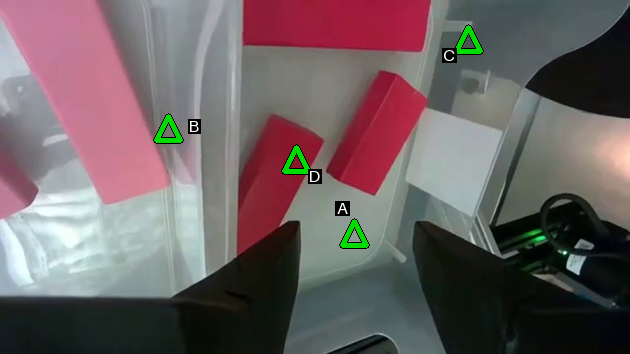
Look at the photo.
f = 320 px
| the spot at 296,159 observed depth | 6.0 inches |
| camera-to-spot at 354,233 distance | 8.6 inches |
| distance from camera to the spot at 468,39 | 7.0 inches |
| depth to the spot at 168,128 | 5.2 inches |
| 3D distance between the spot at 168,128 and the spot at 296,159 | 2.2 inches |
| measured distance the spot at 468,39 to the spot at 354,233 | 5.3 inches |
